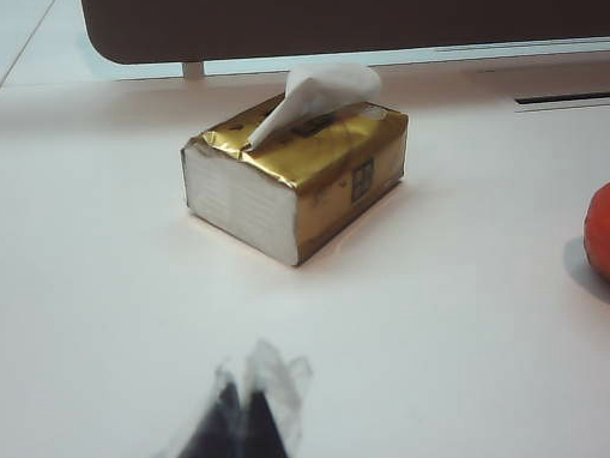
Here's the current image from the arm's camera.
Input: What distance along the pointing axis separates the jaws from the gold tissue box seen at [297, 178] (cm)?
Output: That'd be 21.5 centimeters.
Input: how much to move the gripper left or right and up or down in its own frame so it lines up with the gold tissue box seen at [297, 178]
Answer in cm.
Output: Move the gripper 0.9 centimeters to the right and 6.8 centimeters down.
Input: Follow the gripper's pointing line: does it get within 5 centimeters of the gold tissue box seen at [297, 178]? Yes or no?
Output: No.
